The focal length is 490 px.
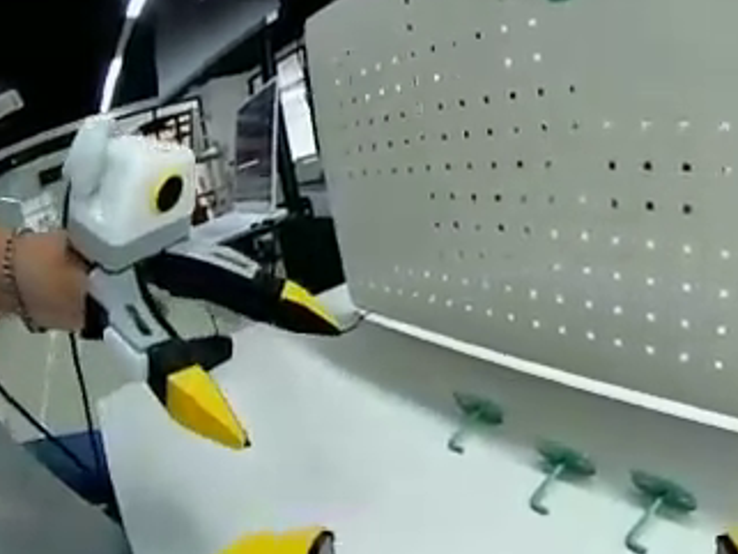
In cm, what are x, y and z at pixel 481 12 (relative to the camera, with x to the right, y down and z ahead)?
(7.1, -20.1, 32.3)

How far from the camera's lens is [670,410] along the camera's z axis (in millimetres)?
290

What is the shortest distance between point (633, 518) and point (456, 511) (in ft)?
0.35

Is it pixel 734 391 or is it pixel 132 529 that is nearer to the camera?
pixel 734 391

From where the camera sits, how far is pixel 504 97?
0.33m

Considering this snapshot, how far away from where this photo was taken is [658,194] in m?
0.26

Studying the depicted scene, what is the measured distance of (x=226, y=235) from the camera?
84.1cm

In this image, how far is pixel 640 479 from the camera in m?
0.23

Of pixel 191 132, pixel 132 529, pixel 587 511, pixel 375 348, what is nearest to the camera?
pixel 587 511

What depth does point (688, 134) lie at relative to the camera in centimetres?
22.7

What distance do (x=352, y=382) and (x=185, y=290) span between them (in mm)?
204

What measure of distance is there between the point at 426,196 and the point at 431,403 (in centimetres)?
18.4

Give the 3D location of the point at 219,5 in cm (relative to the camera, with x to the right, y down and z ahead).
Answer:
(-30.5, -47.9, 76.0)

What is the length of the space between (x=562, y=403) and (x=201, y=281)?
280mm

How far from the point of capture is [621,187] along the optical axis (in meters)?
0.28

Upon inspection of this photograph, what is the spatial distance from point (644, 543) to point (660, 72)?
0.27m

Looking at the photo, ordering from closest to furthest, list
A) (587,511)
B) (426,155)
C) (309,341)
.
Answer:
1. (587,511)
2. (426,155)
3. (309,341)

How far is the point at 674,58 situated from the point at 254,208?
2.834 feet

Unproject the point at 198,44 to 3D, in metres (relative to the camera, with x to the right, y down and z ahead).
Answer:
(-0.365, -0.446, 0.847)

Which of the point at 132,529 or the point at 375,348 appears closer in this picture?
the point at 132,529

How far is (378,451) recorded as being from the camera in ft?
1.14

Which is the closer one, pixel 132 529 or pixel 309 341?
pixel 132 529

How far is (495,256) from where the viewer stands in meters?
0.39
